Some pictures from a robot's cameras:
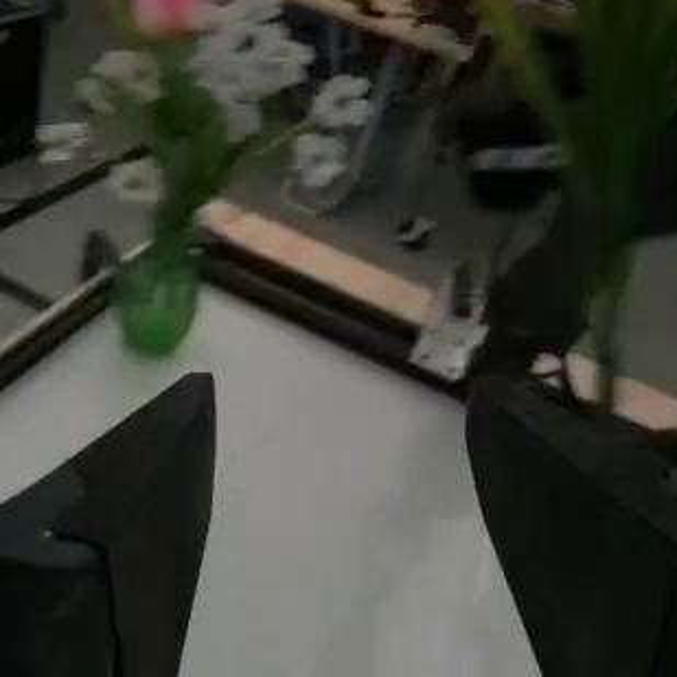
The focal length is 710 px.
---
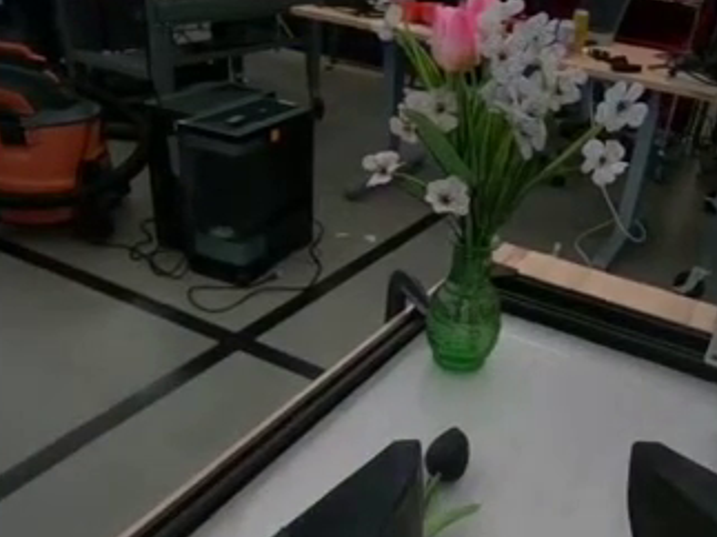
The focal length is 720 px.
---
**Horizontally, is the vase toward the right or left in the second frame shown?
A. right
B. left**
A

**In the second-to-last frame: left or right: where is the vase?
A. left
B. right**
A

